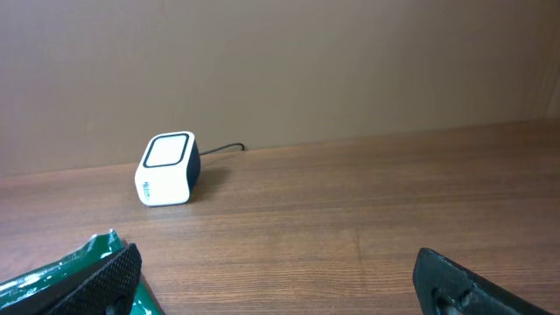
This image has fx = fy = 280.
**Question:** How far ahead of the fingertips is the teal packet at (33, 281), measured along the gripper's pointing direction? No need to be exact. Write numbers in words.
**Answer:** Seven inches.

**Question:** Work out how much the end effector should move sideways and vertically to point at the teal packet at (33, 281). No need to be exact. Write numbers in words.
**Answer:** Left: eleven inches and down: eight inches.

